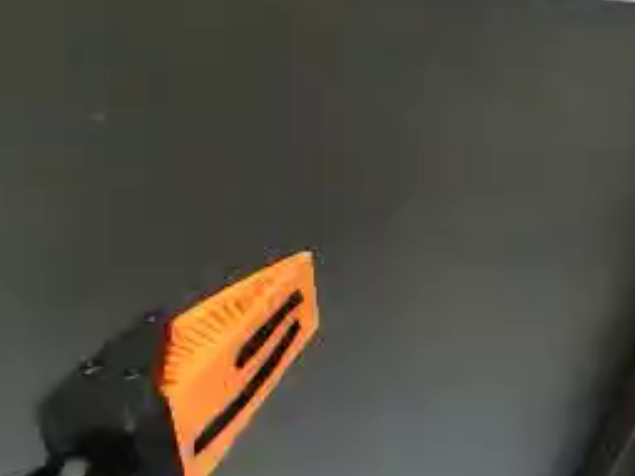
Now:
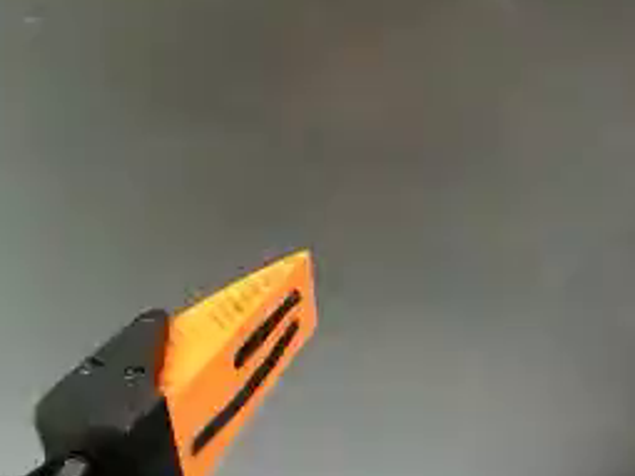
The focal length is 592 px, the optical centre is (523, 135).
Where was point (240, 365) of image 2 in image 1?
on the gripper
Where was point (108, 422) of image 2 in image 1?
on the gripper
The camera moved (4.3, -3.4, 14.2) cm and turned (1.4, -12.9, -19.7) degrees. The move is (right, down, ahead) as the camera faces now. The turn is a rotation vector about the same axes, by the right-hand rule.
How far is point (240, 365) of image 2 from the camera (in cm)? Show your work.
In image 1: it moves with the camera, so can't triangulate
Depth by eye ≈ 14.4 cm
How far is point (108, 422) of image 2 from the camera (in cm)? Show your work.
In image 1: it moves with the camera, so can't triangulate
Depth by eye ≈ 11.0 cm
